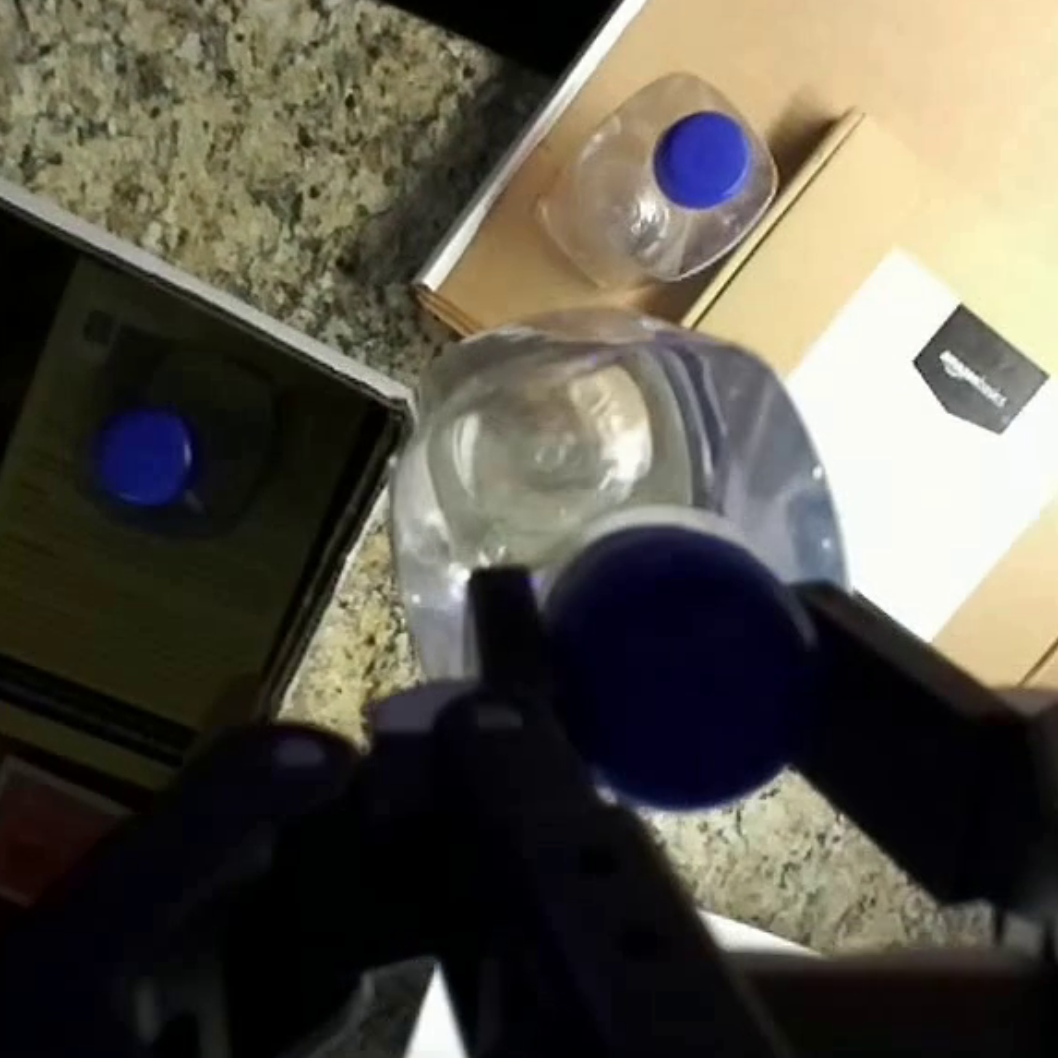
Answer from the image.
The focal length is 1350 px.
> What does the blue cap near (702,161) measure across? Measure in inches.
I'd say 1.2 inches.
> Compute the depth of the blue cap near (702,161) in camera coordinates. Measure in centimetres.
Around 43.5 centimetres.
